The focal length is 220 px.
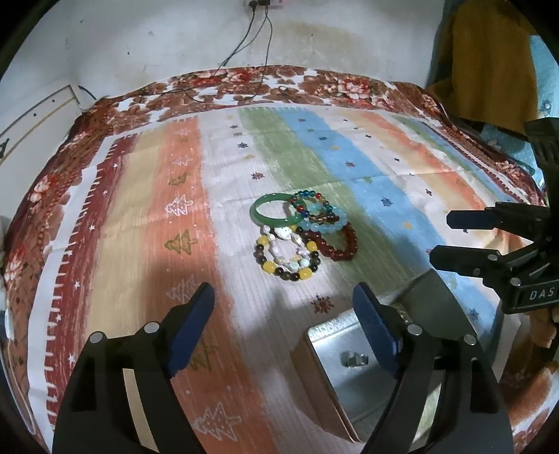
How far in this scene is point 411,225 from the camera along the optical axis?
300 millimetres

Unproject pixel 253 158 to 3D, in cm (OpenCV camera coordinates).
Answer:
(-5.5, -13.6, 38.4)

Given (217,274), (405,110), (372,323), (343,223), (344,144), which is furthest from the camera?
(405,110)

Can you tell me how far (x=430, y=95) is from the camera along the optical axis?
88.7 cm

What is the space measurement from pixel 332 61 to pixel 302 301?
1.166 metres

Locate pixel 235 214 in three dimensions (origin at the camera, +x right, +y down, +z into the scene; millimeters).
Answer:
(-64, -22, 285)

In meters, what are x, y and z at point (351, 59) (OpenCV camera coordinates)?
(0.372, -0.924, 0.837)

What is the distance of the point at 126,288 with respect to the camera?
0.193 metres

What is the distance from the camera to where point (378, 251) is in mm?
264

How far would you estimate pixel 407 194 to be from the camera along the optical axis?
35.4 centimetres

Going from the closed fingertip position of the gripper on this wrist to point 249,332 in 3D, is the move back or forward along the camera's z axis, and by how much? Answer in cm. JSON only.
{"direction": "forward", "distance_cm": 5.0}

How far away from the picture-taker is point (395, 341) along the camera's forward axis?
6.5 centimetres

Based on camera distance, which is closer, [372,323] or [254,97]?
[372,323]

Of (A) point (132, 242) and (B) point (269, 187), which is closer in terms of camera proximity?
(A) point (132, 242)

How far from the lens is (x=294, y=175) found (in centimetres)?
36.0

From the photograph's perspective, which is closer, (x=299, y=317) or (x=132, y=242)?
(x=299, y=317)

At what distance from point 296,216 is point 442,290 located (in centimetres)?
18.9

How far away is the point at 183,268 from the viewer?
0.221 m

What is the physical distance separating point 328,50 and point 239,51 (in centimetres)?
44.9

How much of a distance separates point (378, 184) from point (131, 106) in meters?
0.861

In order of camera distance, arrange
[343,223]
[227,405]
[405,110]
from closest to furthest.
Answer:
[227,405], [343,223], [405,110]

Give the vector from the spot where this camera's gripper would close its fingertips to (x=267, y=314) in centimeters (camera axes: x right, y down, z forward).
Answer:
(-1.5, 4.6, 6.6)

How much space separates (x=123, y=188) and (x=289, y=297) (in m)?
0.349

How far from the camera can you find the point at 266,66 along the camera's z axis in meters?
0.784

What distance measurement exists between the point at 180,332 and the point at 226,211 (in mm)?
231

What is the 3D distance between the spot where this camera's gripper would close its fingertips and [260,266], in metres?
0.107

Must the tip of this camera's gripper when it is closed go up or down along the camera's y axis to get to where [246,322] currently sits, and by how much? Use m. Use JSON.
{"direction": "down", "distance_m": 0.052}
